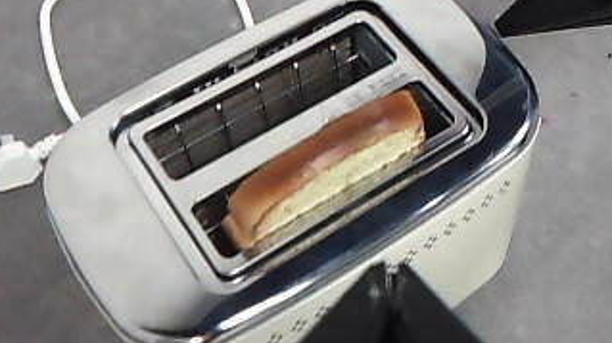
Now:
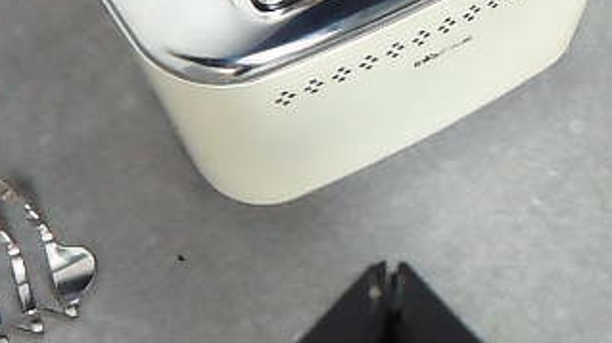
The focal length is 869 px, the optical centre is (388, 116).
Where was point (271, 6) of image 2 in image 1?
[232, 276]
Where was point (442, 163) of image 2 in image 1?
out of view
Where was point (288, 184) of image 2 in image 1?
out of view
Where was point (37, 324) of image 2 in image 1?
out of view
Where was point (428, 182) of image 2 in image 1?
out of view
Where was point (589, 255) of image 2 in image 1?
out of view
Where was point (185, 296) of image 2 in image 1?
out of view
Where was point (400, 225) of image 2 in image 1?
out of view
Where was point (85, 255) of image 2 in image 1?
out of view
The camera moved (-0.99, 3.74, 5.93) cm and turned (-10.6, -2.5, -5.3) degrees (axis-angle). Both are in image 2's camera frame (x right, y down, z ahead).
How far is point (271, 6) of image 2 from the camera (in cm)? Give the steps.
Match in image 1: (232, 276)
Lens distortion: small
Without the rotation = (232, 276) rotated by (10.6, 2.5, 5.3) degrees = (267, 100)
Disparity in y = 100 − 6 = 94 px
Pixels from centre = 100 − 116 = -16 px
Depth = (focal length × move down − pixels from centre × move ahead) / disparity = (869 × 3.74 − (-16) × 5.93) / 94 = (3250.06 − (-94.88)) / 94 = 3344.94 / 94 = 35.6 cm
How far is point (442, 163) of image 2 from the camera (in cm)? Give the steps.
Match in image 1: out of view, so can't triangulate
Estimated depth ≈ 52.3 cm
